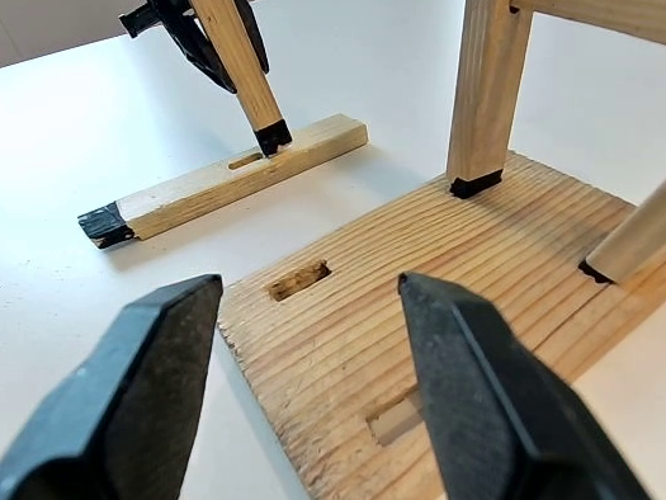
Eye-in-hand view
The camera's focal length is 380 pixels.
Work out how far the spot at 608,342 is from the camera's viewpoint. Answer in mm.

164 millimeters.

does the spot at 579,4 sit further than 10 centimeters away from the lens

Yes

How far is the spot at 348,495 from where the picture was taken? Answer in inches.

It's about 5.1 inches away.

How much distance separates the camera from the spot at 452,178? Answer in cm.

Depth: 24.2 centimeters.

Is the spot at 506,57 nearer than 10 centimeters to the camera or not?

No

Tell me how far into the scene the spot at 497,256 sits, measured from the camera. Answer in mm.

About 200 millimeters from the camera.

